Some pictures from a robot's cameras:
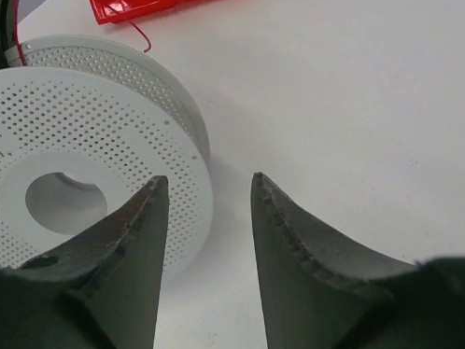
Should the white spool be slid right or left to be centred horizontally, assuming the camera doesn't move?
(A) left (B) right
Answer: B
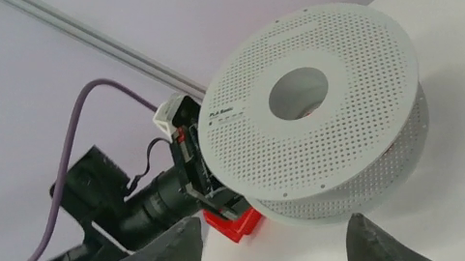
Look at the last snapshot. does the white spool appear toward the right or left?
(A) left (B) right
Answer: B
